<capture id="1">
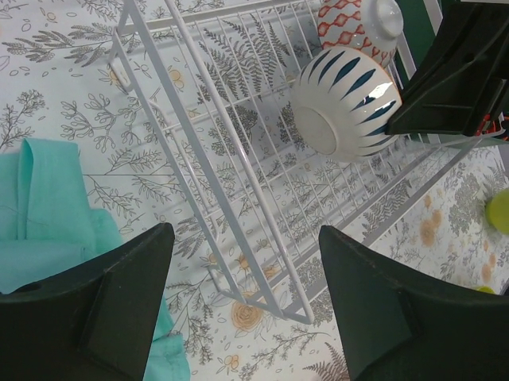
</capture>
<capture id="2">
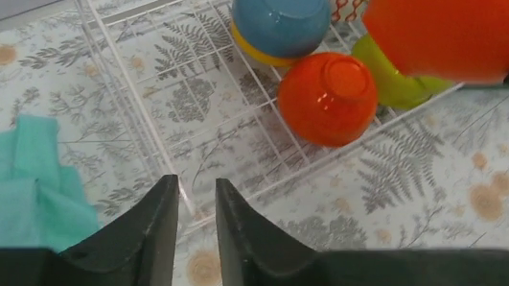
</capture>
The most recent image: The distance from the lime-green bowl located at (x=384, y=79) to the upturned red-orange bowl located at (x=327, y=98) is 0.095 m.
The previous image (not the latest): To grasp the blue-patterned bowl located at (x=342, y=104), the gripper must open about 0.099 m.
